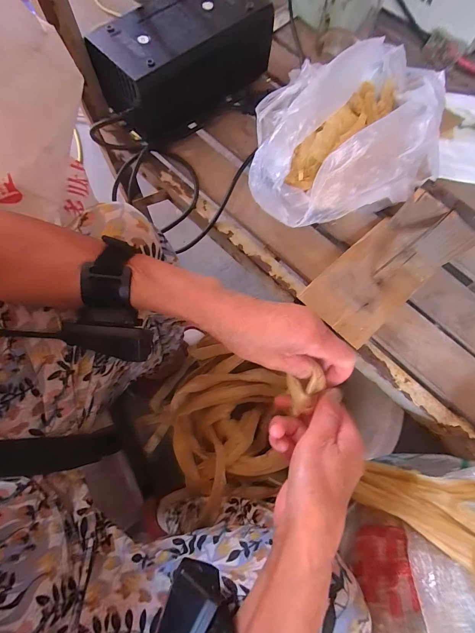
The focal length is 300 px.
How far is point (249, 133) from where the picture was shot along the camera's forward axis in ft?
1.361

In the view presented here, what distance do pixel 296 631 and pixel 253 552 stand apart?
7.5cm

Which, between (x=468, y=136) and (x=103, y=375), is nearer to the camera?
(x=103, y=375)

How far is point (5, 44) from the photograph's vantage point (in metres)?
0.216

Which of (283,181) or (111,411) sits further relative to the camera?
(111,411)

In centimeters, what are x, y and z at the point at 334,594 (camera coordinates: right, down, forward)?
(6.6, 19.0, 20.6)

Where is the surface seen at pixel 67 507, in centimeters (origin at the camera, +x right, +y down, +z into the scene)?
(-15.9, 17.9, 28.1)

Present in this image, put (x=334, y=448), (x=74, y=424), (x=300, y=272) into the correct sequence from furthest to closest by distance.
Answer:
(x=300, y=272) → (x=74, y=424) → (x=334, y=448)

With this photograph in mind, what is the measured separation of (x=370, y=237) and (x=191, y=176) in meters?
0.233

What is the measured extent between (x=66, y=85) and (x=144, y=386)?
20.95 inches

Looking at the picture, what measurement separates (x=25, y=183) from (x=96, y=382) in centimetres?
19.2

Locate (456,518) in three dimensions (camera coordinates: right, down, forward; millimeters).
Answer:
(183, 168, 251)

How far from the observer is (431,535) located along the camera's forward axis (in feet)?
0.820

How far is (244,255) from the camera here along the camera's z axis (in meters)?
0.369

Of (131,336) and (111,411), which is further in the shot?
(111,411)

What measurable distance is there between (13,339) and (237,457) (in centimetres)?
27.0

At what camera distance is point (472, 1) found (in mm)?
404

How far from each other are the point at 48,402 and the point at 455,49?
0.698 meters

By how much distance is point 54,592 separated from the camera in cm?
22.9

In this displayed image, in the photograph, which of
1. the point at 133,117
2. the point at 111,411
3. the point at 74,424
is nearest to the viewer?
the point at 74,424

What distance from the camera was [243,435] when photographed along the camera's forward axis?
39.0 centimetres

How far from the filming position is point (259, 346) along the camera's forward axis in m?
0.236

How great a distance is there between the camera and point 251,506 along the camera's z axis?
322mm
